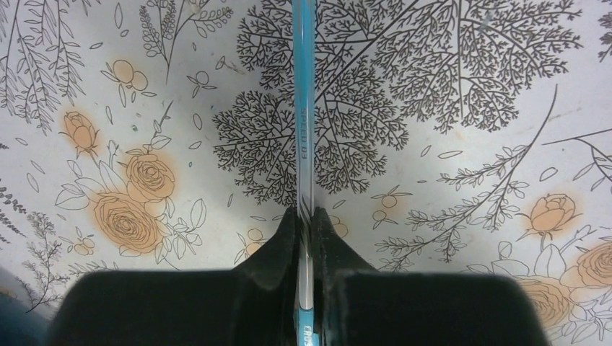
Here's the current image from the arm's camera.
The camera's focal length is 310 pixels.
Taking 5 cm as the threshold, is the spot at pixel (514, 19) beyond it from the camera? yes
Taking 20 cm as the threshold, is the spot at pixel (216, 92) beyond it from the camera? no
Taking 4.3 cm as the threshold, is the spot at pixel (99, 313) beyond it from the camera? no
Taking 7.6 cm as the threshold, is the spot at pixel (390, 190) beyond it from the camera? yes
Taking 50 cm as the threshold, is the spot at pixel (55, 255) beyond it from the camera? no
